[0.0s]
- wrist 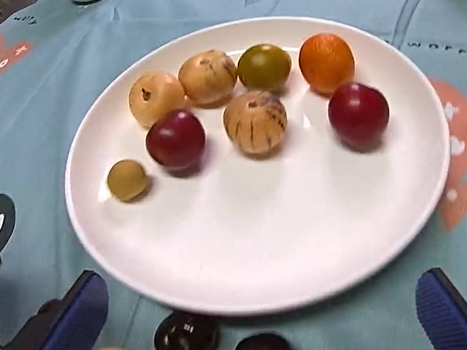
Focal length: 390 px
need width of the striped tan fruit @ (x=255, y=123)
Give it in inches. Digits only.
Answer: 1.6
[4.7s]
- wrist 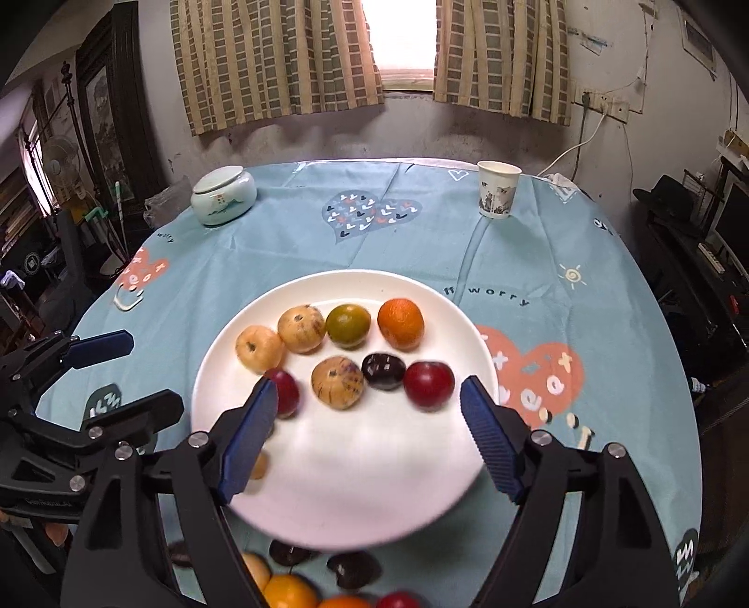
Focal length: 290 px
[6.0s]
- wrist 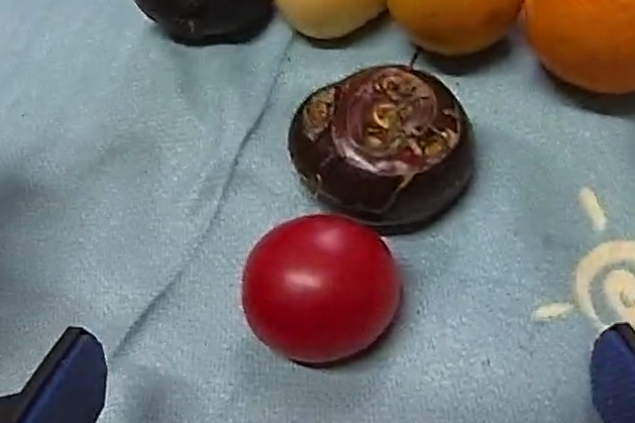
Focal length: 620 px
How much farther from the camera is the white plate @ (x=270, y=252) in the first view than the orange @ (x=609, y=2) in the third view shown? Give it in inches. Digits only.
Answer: 3.3
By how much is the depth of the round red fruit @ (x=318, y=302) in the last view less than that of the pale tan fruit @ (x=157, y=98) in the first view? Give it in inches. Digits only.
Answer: 6.1
